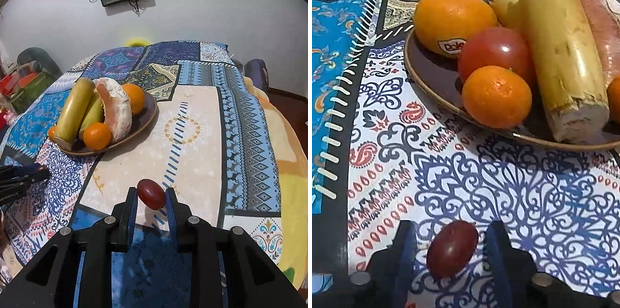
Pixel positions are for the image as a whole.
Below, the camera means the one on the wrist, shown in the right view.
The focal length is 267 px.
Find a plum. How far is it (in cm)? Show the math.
Position in the image: (451, 248)
Opposite edges: (434, 237), (469, 262)
Apparent size = √((469 - 434)² + (262 - 237)²) = 43 px
Physical size ≈ 1.9 cm
Depth = focal length · physical size / apparent size = 267 · 1.9 / 43 = 11.8 cm
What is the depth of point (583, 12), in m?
0.116
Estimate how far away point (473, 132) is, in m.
0.154
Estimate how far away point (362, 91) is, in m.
0.160
